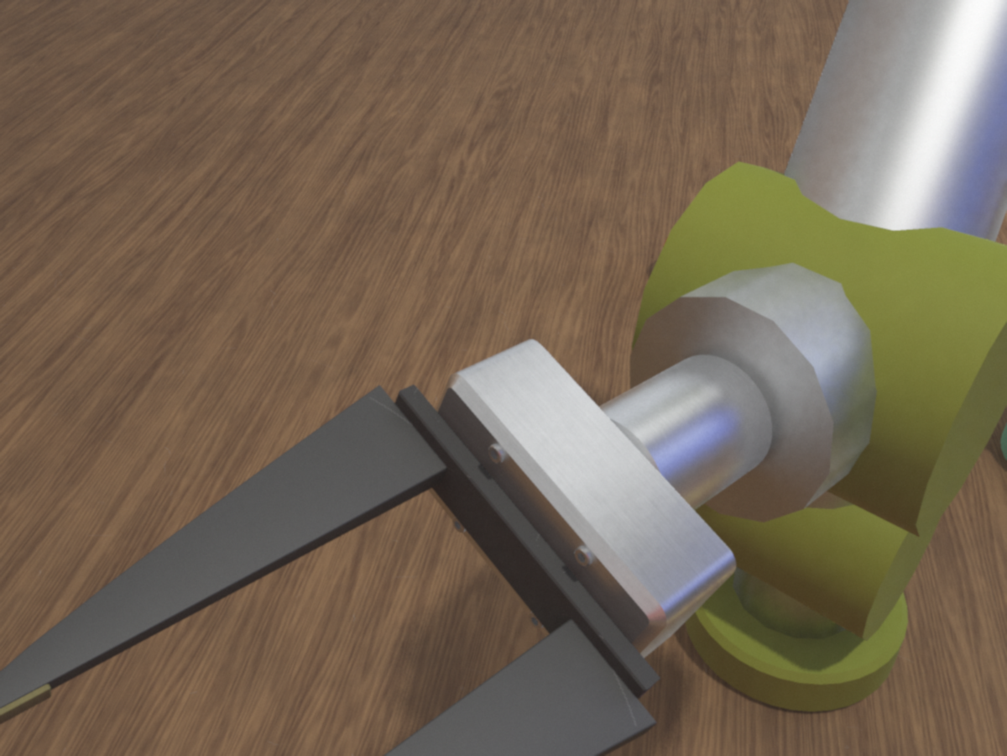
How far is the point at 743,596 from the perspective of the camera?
581 mm

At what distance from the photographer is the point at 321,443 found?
0.248 meters

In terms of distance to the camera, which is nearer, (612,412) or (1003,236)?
(612,412)

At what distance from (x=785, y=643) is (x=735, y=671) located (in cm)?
3.3

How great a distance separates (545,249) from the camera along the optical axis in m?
0.977

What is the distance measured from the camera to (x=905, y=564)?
52.4 cm

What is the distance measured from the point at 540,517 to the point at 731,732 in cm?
37.8

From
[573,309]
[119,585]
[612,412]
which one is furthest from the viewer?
[573,309]

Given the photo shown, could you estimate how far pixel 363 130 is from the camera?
3.962 feet

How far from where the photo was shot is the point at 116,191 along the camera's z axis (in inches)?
43.02

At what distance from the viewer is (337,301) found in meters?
0.911

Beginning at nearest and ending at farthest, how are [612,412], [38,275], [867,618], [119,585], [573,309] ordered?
[119,585] → [612,412] → [867,618] → [573,309] → [38,275]

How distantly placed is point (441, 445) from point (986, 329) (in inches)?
6.39

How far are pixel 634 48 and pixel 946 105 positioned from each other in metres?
1.164

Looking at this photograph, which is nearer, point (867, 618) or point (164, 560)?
point (164, 560)

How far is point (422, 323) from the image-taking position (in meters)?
0.881

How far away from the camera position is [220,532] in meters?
0.225

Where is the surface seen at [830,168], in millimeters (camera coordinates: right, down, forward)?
(111, -71, 328)

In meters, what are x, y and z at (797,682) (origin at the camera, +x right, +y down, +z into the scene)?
(0.166, 0.172, 0.547)

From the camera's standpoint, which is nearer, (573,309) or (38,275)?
(573,309)

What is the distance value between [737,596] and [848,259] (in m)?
0.332

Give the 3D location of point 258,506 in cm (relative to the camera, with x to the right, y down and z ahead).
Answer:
(-5.9, 3.1, 23.2)

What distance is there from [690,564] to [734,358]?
0.274 ft
